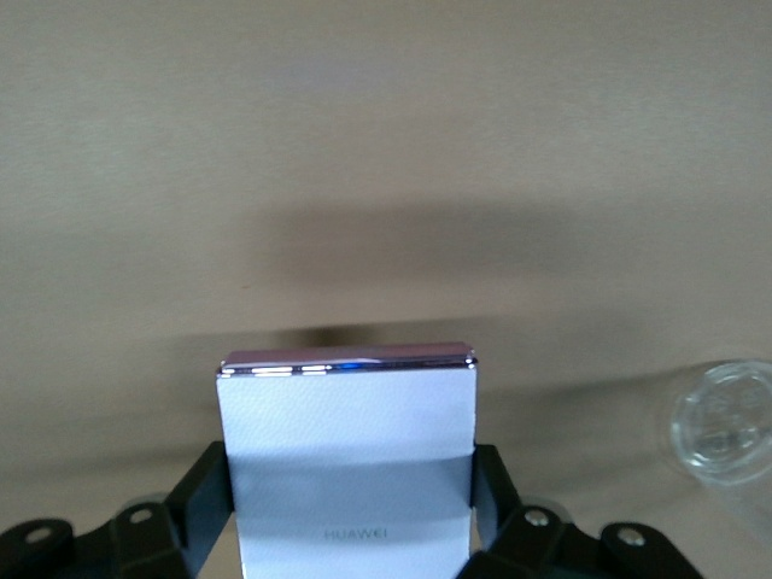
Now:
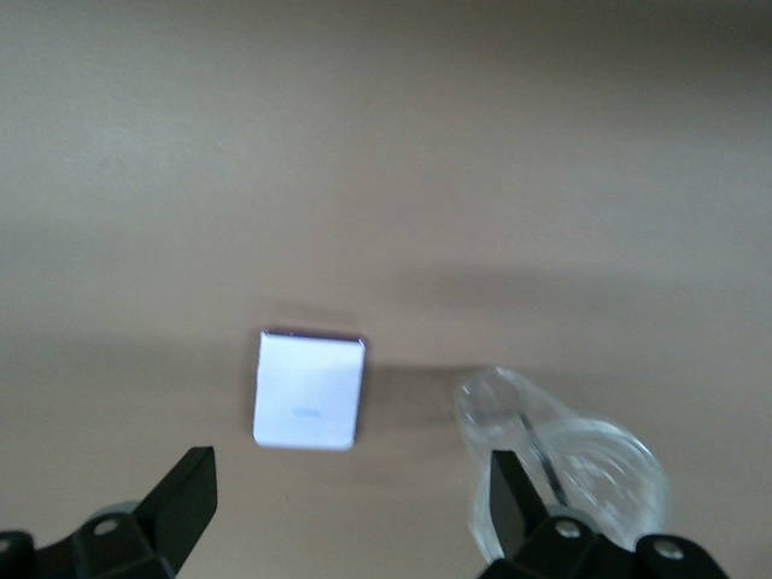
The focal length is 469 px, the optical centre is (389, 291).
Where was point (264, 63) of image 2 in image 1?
out of view
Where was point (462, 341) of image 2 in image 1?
[677, 330]
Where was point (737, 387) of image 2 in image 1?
out of view
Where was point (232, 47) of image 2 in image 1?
out of view
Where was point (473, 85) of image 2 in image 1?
out of view
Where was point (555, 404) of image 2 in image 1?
out of view
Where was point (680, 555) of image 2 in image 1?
on the gripper
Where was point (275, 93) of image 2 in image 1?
out of view
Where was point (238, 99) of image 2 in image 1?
out of view
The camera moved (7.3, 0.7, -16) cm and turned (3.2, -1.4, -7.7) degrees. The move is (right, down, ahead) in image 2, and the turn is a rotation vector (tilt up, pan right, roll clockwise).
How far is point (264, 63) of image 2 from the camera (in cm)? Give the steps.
Same point in image 1: out of view, so can't triangulate
Depth by eye ≈ 31.9 cm
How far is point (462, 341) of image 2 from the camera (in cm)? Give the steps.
Same point in image 1: (677, 330)
Lens distortion: small
Corrected for the turn = (677, 330) rotated by (-3.2, 1.4, 7.7) degrees = (686, 397)
Shift in x = 686 − 462 = 224 px
Pixels from centre = 686 − 389 = 297 px
Depth = (focal length × move right − pixels from centre × move ahead) / shift = (469 × 7.3 − 297 × (-16)) / 224 = (3423.7 − (-4752)) / 224 = 8175.7 / 224 = 36.5 cm
